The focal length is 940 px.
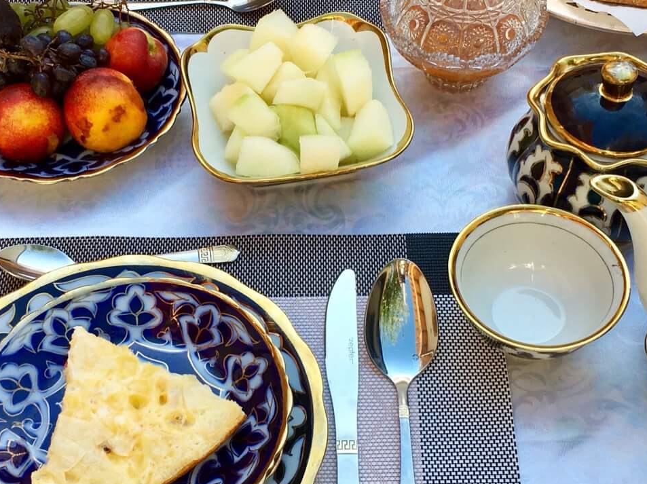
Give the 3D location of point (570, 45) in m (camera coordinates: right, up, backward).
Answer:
(0.27, 0.21, -1.04)

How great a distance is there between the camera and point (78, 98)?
0.87 meters

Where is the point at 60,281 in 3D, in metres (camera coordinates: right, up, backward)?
(-0.22, -0.03, -0.78)

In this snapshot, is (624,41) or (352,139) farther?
(624,41)

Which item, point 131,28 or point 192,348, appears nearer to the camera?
point 192,348

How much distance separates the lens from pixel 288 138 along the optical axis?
0.87 m

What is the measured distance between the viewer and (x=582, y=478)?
0.73 metres

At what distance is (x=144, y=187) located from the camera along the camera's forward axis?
910 millimetres

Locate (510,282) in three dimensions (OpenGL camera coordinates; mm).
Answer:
(163, -36, -825)

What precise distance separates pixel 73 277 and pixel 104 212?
126 millimetres

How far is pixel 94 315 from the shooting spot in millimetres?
762

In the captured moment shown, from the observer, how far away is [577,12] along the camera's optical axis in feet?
3.32

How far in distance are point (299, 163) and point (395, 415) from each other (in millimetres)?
242

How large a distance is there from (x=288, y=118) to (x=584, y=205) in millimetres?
274

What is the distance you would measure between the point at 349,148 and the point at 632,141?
25 centimetres

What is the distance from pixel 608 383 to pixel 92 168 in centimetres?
50

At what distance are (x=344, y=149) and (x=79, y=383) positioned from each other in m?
0.32

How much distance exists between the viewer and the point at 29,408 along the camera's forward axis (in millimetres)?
708

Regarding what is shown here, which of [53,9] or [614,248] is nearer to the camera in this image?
[614,248]

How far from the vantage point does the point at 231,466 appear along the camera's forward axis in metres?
0.68

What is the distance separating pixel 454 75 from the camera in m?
0.96
